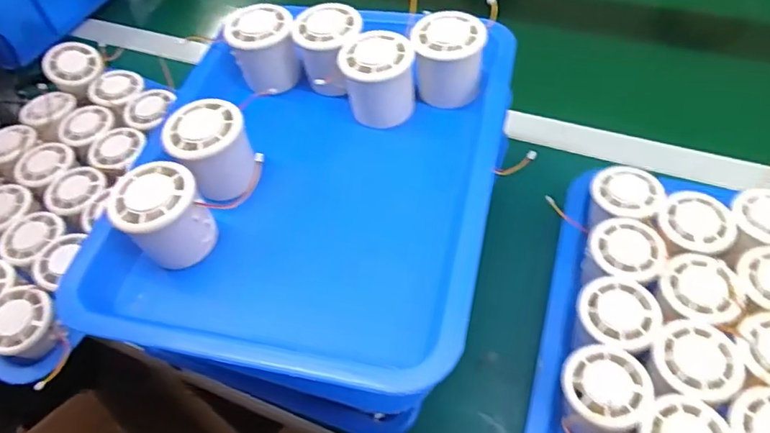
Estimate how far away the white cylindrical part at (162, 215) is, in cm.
38.4
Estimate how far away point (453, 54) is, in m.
0.418
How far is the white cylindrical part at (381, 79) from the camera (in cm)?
44.6
